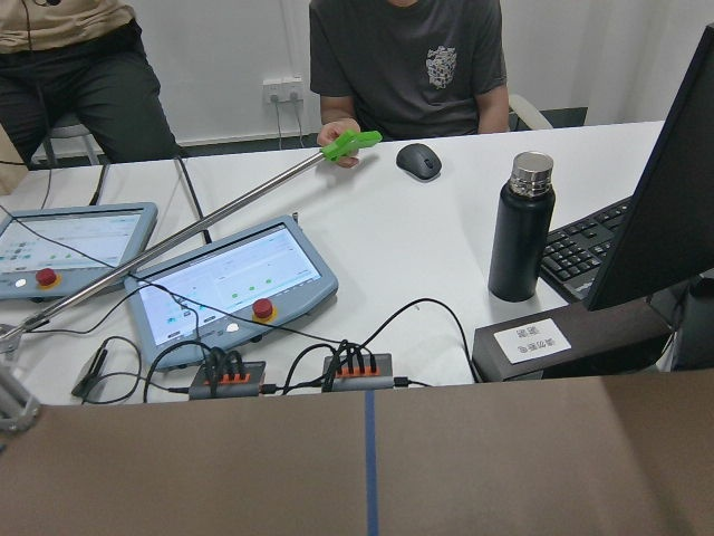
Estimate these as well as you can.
Q: Determine the vector, in centimetres, from the camera's origin to the monitor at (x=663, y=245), with components along x right, y forward, z up.
A: (30.9, 52.0, 2.1)
Q: pos of the black bottle relative to cam, x right, y forward, z up, in centimetres
A: (21.5, 65.1, 7.9)
